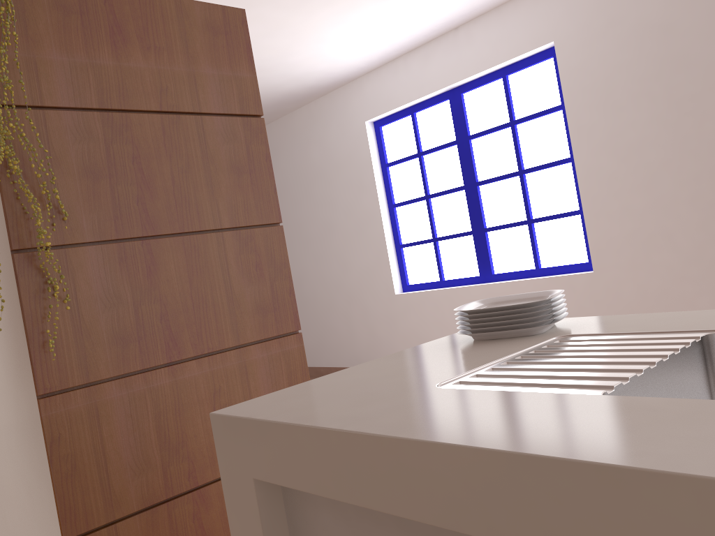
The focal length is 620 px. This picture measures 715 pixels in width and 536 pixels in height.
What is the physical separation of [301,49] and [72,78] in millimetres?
2568

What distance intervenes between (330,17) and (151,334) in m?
2.55

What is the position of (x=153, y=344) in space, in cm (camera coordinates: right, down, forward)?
(-63, 23, 190)

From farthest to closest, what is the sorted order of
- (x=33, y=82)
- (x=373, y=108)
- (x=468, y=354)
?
(x=373, y=108) > (x=33, y=82) > (x=468, y=354)

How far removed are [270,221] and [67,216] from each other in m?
0.71

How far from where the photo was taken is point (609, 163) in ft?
11.9

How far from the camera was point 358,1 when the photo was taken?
3.56 meters

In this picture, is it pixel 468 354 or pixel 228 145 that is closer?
pixel 468 354

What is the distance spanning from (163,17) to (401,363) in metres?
1.50

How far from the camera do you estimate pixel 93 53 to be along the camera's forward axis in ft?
6.16

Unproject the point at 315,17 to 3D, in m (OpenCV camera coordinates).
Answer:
(-0.25, -1.49, 3.68)

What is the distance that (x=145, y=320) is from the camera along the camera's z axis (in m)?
1.89

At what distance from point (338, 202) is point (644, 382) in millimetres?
4659

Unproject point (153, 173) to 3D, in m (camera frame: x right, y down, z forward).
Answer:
(-0.65, -0.30, 1.96)

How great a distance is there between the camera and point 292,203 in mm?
5908

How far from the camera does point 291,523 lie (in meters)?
1.00

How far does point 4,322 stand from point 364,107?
12.1 ft

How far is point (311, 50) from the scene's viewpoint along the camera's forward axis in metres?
4.22

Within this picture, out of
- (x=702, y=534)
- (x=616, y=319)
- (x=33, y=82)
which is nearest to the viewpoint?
(x=702, y=534)

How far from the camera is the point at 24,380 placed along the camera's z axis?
176cm

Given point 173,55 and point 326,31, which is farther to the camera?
point 326,31

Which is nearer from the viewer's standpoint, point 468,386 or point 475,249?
point 468,386

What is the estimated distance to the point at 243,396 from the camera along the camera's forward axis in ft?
6.84
